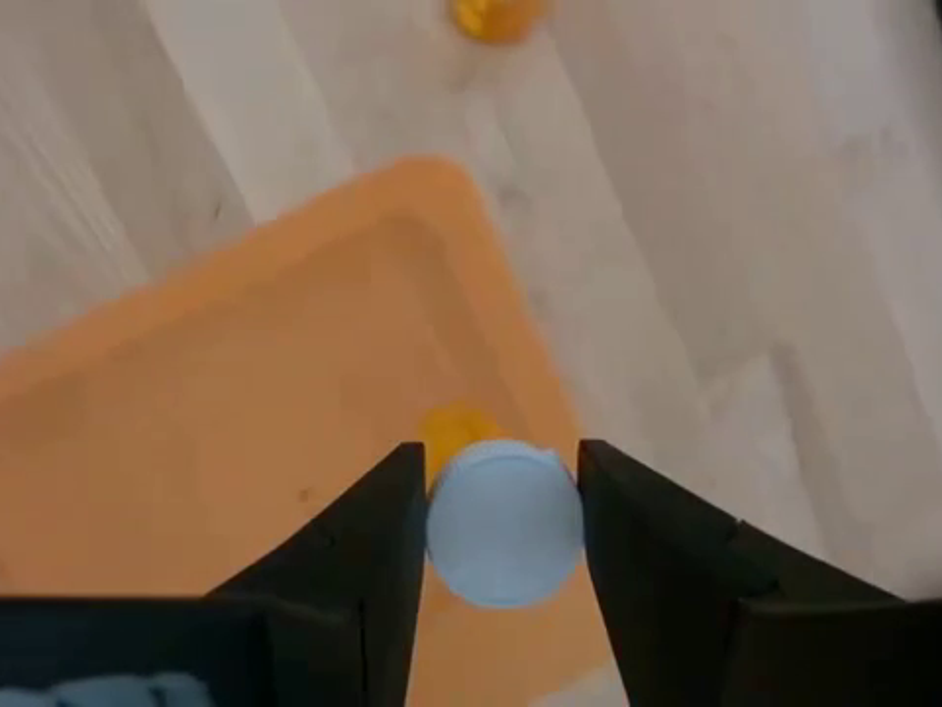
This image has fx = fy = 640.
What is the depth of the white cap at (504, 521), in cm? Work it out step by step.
True span ≈ 2.7 cm
Endpoints: (504, 440), (504, 607)
Span in pixels = 607 − 440 = 167 px
Depth = focal length × true span ÷ span in pixels = 640 × 2.7 ÷ 167 = 10.3 cm
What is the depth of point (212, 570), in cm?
27.1
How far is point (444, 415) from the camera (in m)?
0.27
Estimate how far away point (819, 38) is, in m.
0.26
